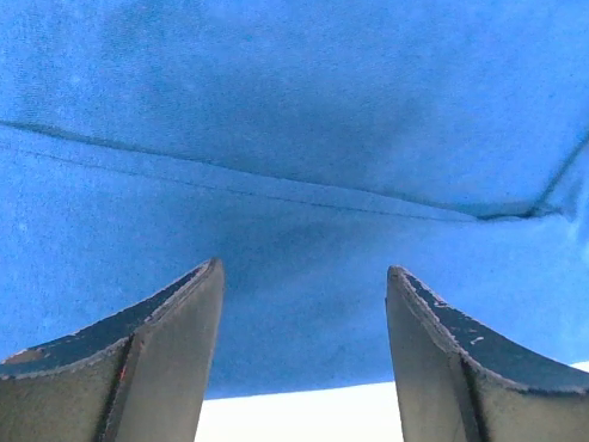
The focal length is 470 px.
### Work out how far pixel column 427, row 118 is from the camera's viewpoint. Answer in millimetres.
about 208 millimetres

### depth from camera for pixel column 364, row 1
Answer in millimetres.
about 184 millimetres

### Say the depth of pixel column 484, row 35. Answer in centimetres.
about 20.6 centimetres

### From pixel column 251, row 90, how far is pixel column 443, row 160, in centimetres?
about 9.7 centimetres

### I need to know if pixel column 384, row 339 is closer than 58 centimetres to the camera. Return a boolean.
true

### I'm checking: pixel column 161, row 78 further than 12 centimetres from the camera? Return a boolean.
true

